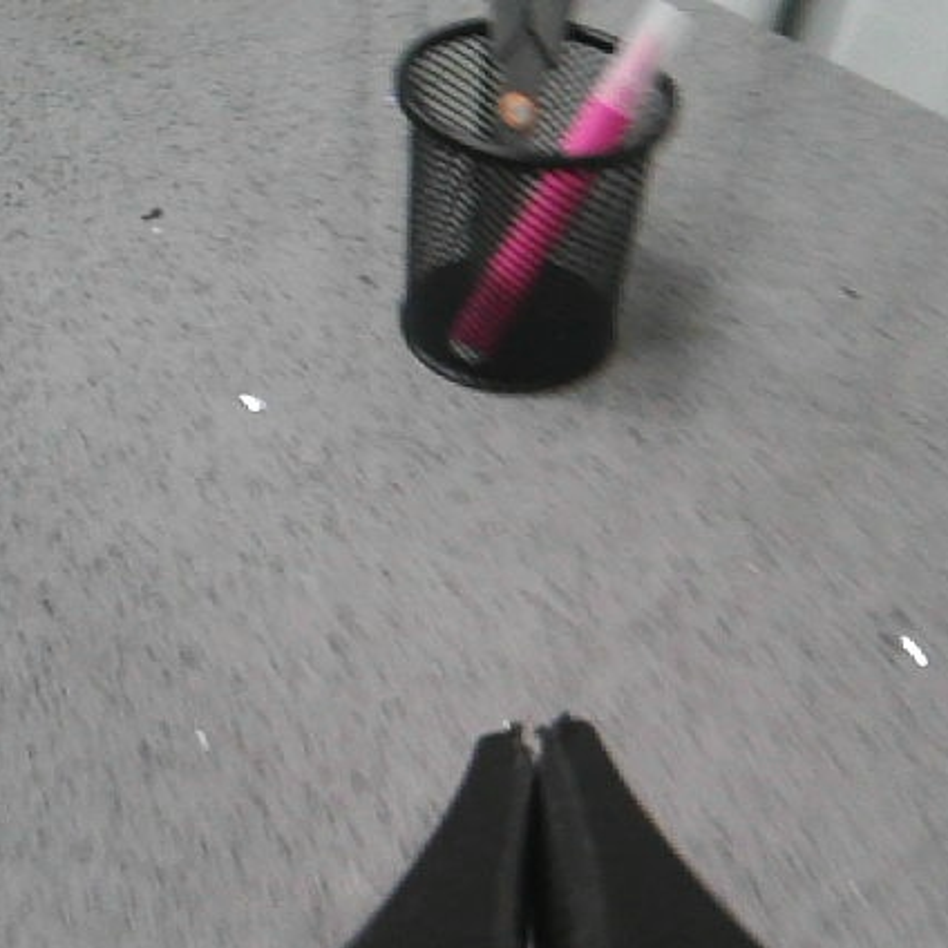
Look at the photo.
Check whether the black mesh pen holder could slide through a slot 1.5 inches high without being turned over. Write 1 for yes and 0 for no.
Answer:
0
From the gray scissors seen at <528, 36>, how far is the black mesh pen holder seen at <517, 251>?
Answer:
2.8 inches
